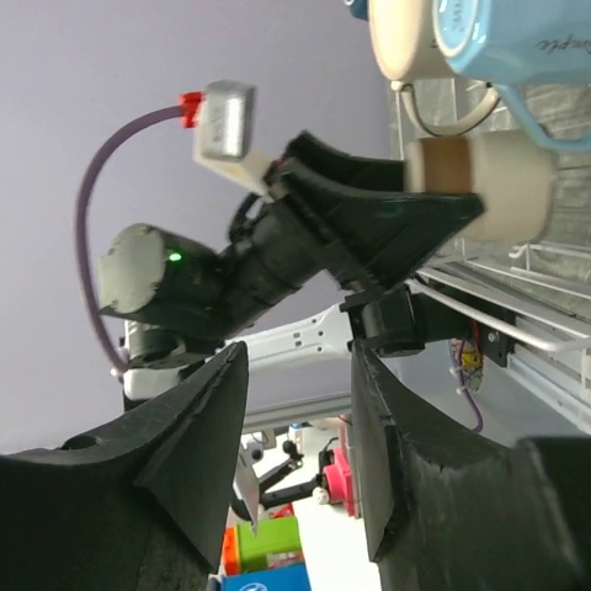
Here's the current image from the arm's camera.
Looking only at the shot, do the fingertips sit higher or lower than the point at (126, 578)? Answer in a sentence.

In the shot, the fingertips appear higher than the point at (126, 578).

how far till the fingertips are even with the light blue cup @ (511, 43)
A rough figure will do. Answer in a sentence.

Looking down the gripper's axis, the fingertips are behind the light blue cup @ (511, 43) by 5 inches.

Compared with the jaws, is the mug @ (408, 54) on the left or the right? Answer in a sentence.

Relative to the end effector, the mug @ (408, 54) falls on the right.

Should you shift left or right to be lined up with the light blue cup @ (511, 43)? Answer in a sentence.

Aligning the TCP with the light blue cup @ (511, 43) requires a shift to the right.

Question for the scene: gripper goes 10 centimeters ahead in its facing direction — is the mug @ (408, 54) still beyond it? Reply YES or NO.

YES

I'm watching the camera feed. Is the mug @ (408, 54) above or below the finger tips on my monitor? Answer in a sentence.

The mug @ (408, 54) appears above the finger tips in the picture.

